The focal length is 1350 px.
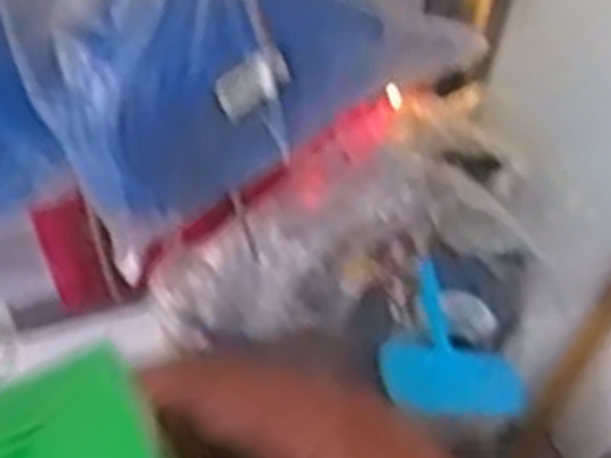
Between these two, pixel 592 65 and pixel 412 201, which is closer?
pixel 412 201

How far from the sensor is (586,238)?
1.462 metres

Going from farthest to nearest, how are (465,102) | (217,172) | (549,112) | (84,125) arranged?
(549,112)
(465,102)
(217,172)
(84,125)

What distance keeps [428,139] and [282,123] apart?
0.160 meters

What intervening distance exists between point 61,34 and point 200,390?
380mm

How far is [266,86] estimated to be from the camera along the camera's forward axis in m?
0.728

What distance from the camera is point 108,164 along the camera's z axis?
721 millimetres

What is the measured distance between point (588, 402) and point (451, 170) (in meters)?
0.967

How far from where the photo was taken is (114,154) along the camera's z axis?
71.7cm

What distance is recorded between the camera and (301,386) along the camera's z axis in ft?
1.178

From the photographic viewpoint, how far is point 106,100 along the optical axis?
69.7cm

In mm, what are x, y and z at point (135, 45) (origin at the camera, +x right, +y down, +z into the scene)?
(-87, -93, 685)

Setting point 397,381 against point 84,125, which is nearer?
point 84,125

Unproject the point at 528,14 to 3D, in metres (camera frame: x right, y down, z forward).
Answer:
(0.206, -0.199, 1.279)

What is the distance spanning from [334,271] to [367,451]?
0.605m

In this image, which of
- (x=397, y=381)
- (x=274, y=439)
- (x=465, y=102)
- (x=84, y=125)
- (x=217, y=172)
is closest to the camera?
(x=274, y=439)

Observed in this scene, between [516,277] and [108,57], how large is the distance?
484 millimetres

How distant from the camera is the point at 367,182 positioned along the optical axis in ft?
2.976

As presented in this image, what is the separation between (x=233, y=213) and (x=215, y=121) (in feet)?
0.649

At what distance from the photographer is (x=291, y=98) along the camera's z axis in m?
0.756

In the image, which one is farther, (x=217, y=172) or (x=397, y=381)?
(x=397, y=381)

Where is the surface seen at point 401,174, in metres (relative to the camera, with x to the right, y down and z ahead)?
(0.063, -0.036, 0.905)

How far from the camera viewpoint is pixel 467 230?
1011 millimetres
